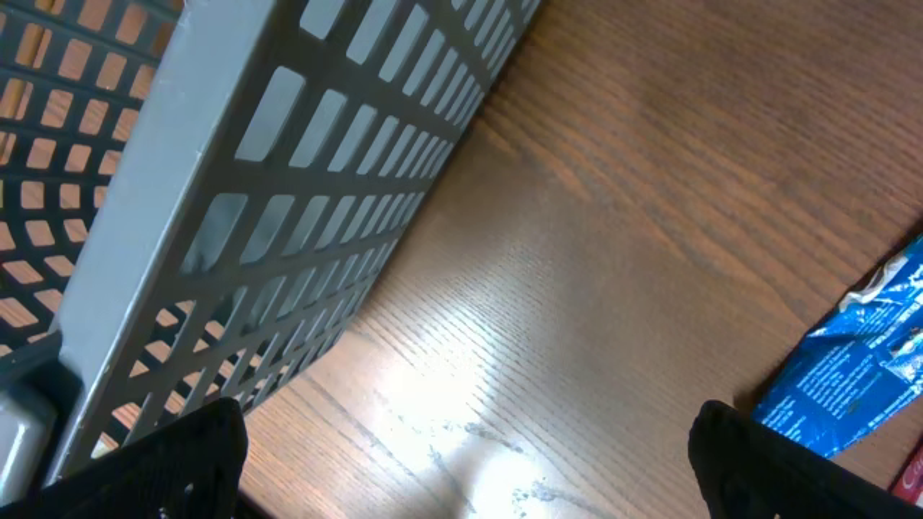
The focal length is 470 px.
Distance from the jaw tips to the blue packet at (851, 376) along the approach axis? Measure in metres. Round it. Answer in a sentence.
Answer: The approach depth from the fingertips to the blue packet at (851, 376) is about 0.15 m.
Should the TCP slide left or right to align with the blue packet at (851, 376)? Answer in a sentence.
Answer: Relative to the gripper, the blue packet at (851, 376) is on the right.
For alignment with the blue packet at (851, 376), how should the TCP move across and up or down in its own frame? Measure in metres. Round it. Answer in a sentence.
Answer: To line the gripper up with the blue packet at (851, 376) in its own frame, it should move 0.23 m right and 0.11 m down.
